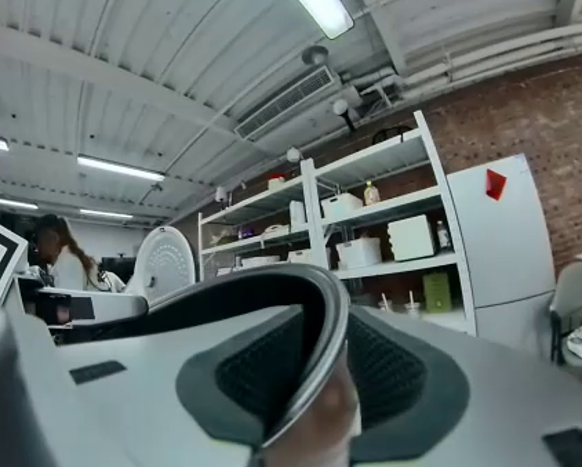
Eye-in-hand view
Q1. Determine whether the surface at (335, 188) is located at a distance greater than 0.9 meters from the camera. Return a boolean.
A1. true

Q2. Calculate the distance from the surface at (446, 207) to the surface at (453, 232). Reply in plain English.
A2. roughly 0.15 meters

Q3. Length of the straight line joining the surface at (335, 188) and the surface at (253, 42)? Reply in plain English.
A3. Roughly 1.53 meters.

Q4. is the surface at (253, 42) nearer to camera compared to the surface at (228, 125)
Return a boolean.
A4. true

